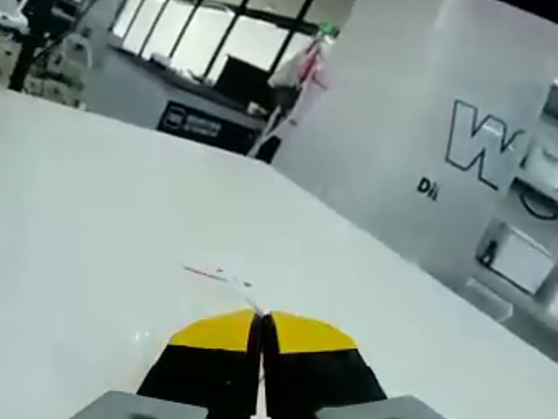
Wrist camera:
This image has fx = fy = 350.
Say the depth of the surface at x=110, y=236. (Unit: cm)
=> 30.9cm.
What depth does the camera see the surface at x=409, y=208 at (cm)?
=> 243.0cm.
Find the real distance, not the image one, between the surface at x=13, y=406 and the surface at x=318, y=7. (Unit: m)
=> 3.938m.
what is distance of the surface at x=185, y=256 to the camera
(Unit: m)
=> 0.357m.
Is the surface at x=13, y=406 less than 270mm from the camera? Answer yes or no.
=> Yes.
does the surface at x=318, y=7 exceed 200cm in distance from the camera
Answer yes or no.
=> Yes.
